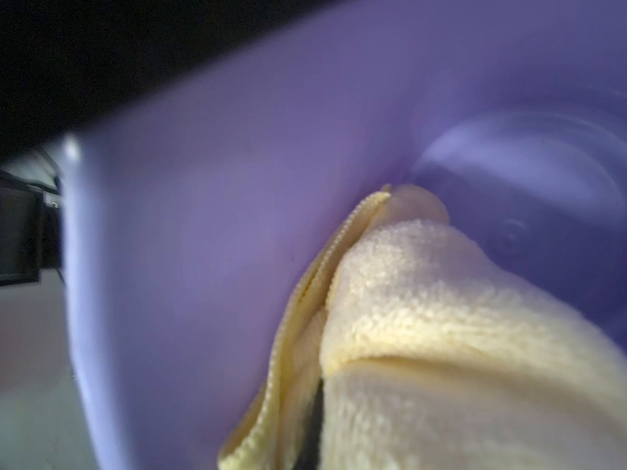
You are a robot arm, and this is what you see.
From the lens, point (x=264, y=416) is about 8cm away.
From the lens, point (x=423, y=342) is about 6cm away.
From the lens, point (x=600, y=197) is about 11cm away.
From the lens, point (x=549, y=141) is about 12cm away.
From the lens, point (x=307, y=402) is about 8cm away.
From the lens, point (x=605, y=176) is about 11cm away.
